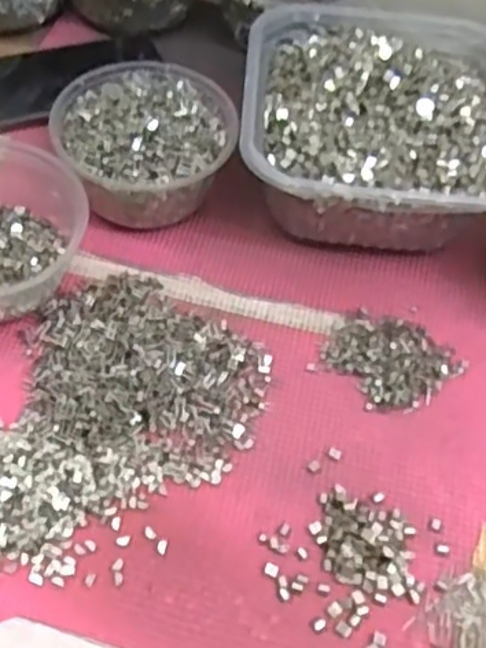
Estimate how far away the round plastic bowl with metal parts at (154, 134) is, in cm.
51.6
